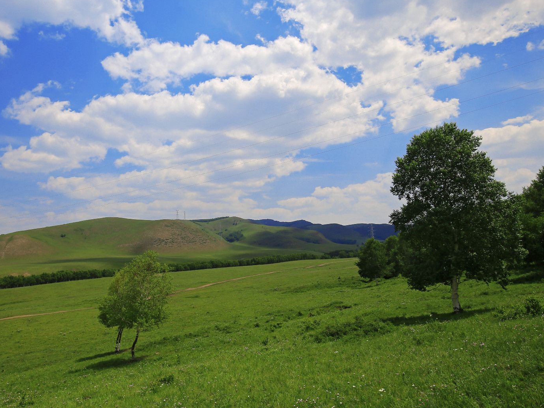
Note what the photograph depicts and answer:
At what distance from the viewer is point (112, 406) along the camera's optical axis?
13.5 metres

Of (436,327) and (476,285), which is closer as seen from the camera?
(436,327)

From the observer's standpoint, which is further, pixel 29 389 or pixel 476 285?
pixel 476 285

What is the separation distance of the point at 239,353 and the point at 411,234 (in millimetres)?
19436

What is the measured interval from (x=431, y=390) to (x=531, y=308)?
624 inches

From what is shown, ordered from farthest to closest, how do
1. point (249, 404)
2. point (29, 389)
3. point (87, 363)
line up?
point (87, 363)
point (29, 389)
point (249, 404)

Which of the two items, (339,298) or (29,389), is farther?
(339,298)

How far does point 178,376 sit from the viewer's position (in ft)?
58.1

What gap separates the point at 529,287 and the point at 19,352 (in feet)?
209

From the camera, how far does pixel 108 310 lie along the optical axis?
33.7 metres

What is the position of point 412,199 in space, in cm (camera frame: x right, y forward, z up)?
(1247, 3189, 24)

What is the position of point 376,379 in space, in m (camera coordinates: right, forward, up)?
(4.15, 13.79, -7.41)

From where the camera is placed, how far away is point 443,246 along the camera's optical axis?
31036 mm

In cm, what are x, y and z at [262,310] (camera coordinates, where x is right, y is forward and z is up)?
(-196, 4917, -1692)

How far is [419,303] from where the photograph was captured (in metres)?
36.4

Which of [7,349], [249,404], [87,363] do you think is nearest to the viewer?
[249,404]

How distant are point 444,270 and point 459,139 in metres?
11.7

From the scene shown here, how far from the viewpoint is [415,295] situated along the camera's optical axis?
147 feet

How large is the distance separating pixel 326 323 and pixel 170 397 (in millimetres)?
20232

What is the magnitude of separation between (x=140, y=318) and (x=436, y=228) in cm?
3153

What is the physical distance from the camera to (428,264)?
105 ft

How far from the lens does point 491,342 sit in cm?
1635

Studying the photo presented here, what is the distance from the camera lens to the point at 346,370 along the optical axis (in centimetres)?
1619
